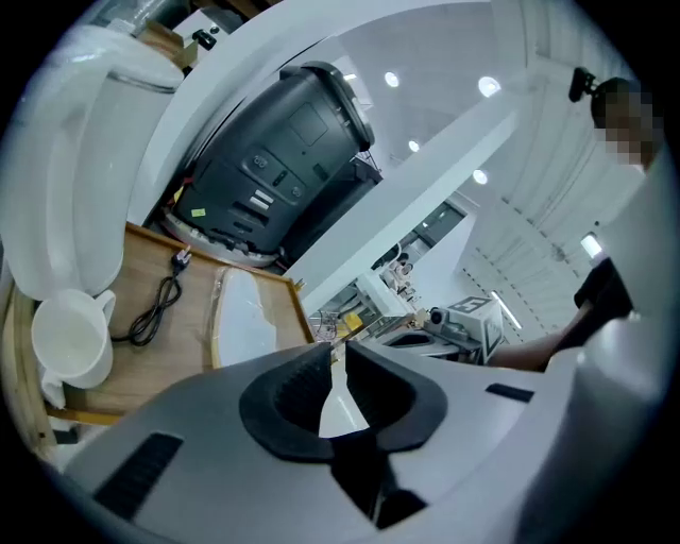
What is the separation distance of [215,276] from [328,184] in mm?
1080

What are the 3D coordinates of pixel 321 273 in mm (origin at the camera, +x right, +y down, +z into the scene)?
(-85, 26, 819)

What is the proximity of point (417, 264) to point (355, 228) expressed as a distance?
17.284ft

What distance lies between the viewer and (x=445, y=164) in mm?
622

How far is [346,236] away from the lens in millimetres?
802

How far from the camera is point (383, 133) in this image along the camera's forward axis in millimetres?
4557

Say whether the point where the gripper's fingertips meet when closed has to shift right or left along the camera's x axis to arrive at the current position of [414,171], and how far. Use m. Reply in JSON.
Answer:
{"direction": "right", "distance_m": 0.386}

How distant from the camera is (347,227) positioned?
2.668 feet

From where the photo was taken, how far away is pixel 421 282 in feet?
16.732

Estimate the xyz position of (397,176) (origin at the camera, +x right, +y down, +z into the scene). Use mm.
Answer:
(314, -481, 743)

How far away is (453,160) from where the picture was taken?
1.981 feet

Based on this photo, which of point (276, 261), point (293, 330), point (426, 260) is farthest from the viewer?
point (426, 260)

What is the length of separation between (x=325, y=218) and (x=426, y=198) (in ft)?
2.155

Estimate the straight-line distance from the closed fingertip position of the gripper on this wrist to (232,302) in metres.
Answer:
0.242

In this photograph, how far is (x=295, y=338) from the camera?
1.176 feet

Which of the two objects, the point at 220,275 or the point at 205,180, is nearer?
the point at 220,275

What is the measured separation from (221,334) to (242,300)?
3.47 inches

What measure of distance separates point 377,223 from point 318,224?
0.505 metres

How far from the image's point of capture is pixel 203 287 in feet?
0.809

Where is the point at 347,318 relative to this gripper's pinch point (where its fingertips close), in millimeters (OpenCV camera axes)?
(102, 492, 1592)

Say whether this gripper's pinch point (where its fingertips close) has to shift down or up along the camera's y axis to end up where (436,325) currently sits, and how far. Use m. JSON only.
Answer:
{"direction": "down", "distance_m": 0.027}

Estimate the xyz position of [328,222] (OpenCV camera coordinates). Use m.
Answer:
(-0.064, -0.324, 1.100)

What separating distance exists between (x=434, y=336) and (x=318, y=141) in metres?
0.808

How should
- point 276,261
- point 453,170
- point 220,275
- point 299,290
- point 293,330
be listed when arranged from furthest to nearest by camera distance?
point 276,261 → point 453,170 → point 299,290 → point 293,330 → point 220,275

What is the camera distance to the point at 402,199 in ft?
2.295

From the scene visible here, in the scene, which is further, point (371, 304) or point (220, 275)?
point (371, 304)

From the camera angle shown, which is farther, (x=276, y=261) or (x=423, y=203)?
(x=276, y=261)
